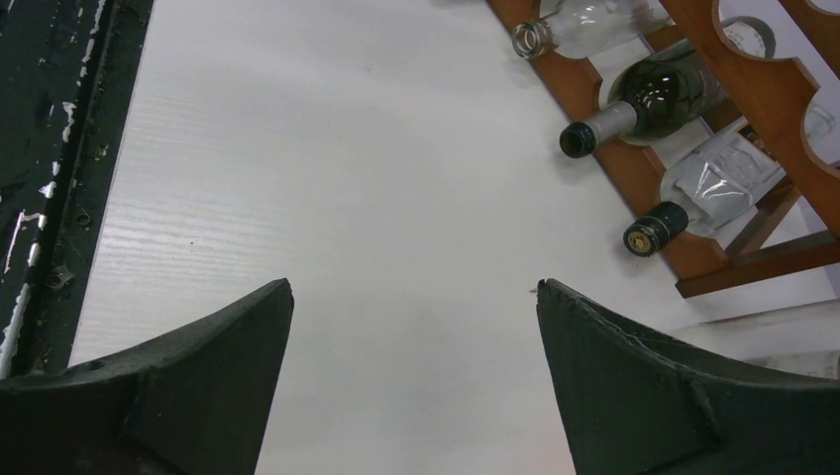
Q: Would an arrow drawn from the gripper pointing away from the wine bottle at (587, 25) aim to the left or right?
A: Left
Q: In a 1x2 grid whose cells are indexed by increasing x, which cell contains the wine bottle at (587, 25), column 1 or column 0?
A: Column 1
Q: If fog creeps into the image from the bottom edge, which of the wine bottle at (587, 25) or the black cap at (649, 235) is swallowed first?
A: The black cap
